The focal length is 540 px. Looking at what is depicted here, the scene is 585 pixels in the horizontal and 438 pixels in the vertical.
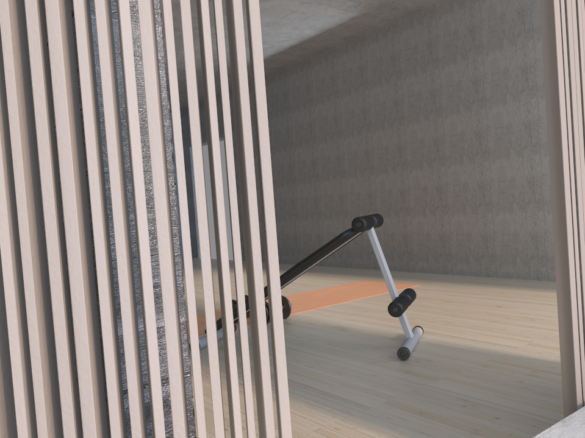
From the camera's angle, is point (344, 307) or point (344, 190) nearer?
point (344, 307)

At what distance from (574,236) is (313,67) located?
6.00 meters

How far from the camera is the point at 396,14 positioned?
5.74 metres

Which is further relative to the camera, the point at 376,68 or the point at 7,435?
the point at 376,68

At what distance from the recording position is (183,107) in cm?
984

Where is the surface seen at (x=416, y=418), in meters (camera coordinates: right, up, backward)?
(0.46, -0.75, -2.02)

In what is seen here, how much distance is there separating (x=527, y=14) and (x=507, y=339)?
3.13m

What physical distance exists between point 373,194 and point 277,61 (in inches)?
90.4

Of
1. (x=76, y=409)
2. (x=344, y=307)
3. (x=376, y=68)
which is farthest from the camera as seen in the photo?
(x=376, y=68)

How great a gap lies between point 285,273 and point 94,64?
240 centimetres

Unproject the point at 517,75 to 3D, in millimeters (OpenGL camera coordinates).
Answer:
(2018, 1285, -4870)

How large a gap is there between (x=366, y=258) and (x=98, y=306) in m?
5.54

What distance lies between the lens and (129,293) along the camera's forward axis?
2.28 feet

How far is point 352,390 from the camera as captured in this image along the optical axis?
2.37m

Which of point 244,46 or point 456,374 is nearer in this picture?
point 244,46

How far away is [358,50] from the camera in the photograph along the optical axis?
640 cm

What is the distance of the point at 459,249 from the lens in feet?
18.0

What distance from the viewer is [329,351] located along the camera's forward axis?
304 centimetres

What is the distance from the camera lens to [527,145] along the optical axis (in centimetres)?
485

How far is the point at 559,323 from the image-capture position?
1.48 metres

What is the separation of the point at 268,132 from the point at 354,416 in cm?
157

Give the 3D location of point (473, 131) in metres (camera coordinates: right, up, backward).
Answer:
(1.75, 0.85, -5.27)

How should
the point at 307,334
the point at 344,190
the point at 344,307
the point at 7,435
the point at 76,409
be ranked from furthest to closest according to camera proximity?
the point at 344,190, the point at 344,307, the point at 307,334, the point at 76,409, the point at 7,435
